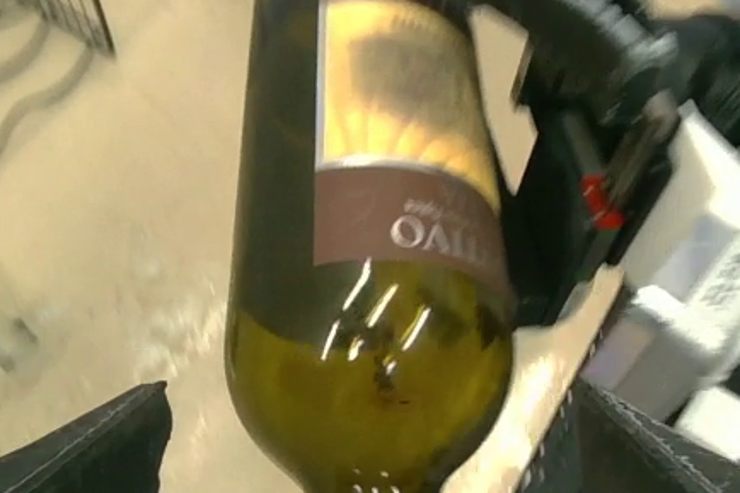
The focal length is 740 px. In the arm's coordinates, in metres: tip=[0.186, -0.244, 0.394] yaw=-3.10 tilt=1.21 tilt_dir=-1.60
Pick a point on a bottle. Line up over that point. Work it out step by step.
Bottle: at (370, 297)
Going straight down, the gripper lands at: (366, 401)
Offset right in the picture ≈ 0.001 m
Offset up in the picture ≈ 0.022 m
Picture right, in the arm's axes = (cos(yaw), sin(yaw)) = (cos(-3.10), sin(-3.10)) = (-0.999, -0.042)
Picture up, in the arm's axes = (-sin(yaw), cos(yaw)) = (0.042, -0.999)
Move = offset right * picture right + offset up * picture up = 0.001 * (-0.999, -0.042) + 0.022 * (0.042, -0.999) = (0.000, -0.022) m
Target = tip + move = (0.186, -0.244) + (0.000, -0.022) = (0.186, -0.266) m
Length of the move = sqrt(0.000^2 + (-0.022)^2) = 0.022 m
Lined up already (within 0.02 m)? 0.022 >= 0.02, so no
